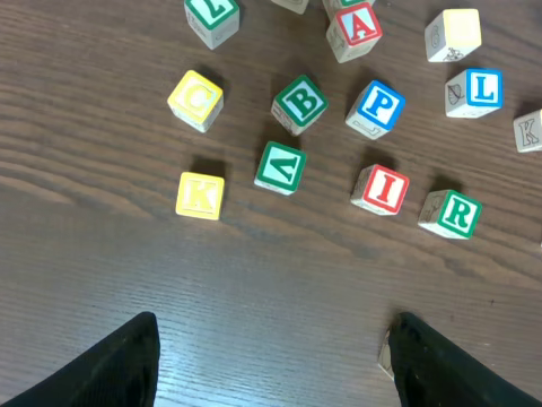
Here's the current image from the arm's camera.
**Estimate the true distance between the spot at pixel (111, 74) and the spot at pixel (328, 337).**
about 0.269 metres

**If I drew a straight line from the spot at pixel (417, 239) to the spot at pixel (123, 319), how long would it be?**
about 0.242 metres

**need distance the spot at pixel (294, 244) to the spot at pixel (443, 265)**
about 0.127 metres

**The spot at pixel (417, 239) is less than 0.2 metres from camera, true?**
no

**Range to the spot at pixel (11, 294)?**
about 0.270 metres

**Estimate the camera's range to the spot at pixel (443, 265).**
about 0.305 metres

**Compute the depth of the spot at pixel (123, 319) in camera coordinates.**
about 0.277 metres

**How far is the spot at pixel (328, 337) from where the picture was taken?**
about 0.292 metres

